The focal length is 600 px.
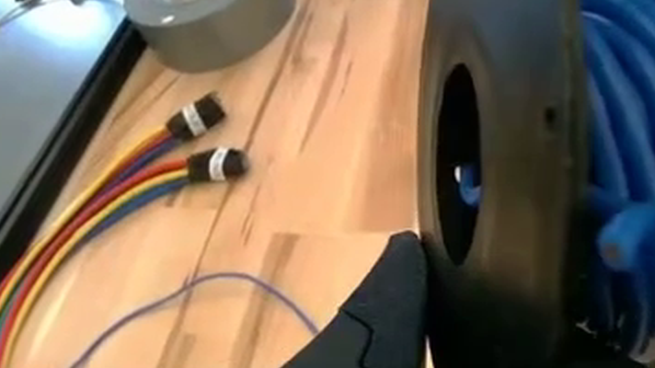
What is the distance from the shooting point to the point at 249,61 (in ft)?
1.583

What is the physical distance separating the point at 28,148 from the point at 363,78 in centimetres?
175.5

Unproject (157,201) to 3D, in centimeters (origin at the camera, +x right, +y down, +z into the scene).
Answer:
(-11.7, 1.2, 42.1)

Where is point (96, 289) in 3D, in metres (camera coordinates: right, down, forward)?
(-0.147, 0.067, 0.389)

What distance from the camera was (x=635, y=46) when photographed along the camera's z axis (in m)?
0.074

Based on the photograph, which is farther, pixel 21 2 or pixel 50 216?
pixel 21 2

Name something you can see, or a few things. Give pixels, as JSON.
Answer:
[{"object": "black spool", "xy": [503, 144]}]

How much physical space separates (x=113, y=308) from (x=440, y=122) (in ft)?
1.080

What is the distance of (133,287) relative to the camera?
38.1 centimetres

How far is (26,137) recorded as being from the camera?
6.369ft

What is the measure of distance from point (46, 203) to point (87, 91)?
4.15 inches

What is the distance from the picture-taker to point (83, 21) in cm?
232.2

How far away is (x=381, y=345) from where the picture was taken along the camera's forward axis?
0.215 ft

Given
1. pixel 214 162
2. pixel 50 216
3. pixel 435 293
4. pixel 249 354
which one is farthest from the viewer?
pixel 50 216

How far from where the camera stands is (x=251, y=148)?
424 millimetres

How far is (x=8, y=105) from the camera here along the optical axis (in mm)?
2090

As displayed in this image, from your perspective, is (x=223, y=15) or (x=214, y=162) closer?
(x=214, y=162)

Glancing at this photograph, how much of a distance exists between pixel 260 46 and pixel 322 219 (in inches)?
7.38
